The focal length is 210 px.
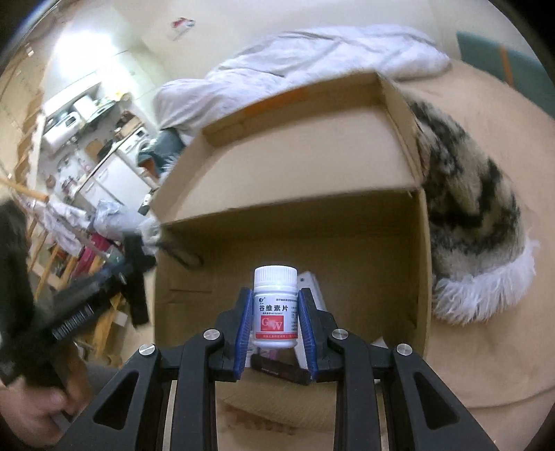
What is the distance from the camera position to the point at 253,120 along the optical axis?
285 mm

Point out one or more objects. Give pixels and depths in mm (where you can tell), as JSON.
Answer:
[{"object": "black-and-white furry blanket", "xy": [468, 222]}, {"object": "white duvet", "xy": [312, 66], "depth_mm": 669}, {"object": "white pill bottle", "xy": [276, 305], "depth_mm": 104}]

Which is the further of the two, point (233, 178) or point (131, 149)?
point (131, 149)

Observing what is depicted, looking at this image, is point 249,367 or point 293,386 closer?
point 293,386

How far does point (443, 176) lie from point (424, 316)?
5.87 inches

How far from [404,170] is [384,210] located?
1.64 inches

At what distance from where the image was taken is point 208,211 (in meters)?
0.205

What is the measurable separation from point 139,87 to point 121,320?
3.193 m

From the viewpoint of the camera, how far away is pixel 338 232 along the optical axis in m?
0.238

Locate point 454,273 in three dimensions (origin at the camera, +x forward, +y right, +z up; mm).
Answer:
(161, 185, -34)

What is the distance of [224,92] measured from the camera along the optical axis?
1.396 ft

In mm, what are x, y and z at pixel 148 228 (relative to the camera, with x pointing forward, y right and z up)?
(439, -302, 29)

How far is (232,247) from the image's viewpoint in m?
0.314

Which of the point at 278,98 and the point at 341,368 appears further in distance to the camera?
the point at 278,98

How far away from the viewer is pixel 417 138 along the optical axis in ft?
0.354

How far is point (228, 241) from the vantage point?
320 mm

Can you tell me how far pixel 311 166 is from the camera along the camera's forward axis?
176 mm

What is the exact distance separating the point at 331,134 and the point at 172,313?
0.291m
